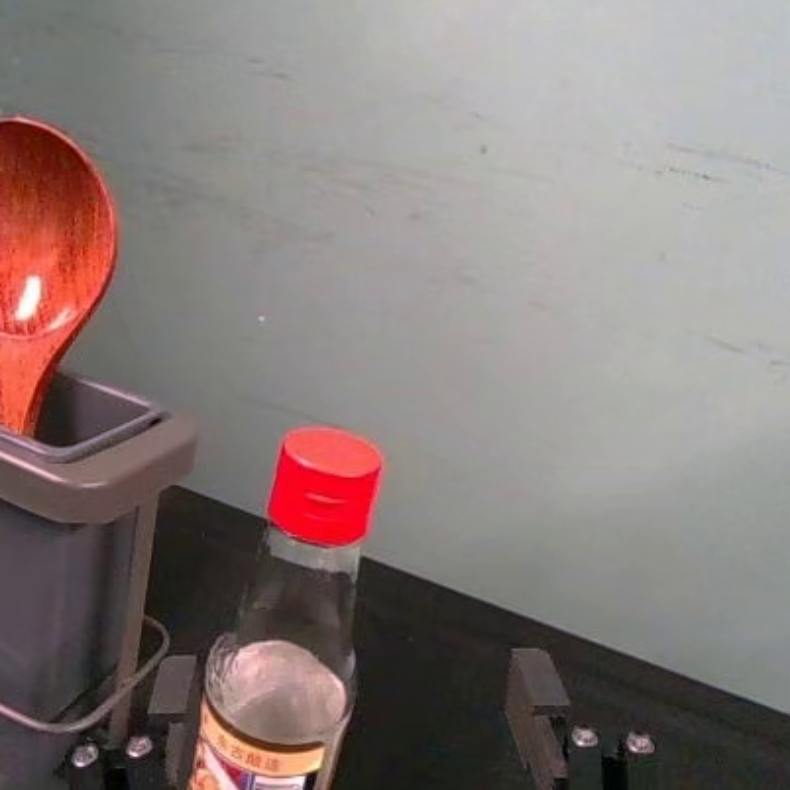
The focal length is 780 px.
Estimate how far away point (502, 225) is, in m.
0.689
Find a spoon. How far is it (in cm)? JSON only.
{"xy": [24, 199], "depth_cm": 24.4}
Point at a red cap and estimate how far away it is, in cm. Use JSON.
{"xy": [327, 480], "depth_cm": 20.5}
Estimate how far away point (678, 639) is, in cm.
73.2
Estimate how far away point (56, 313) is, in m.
0.243
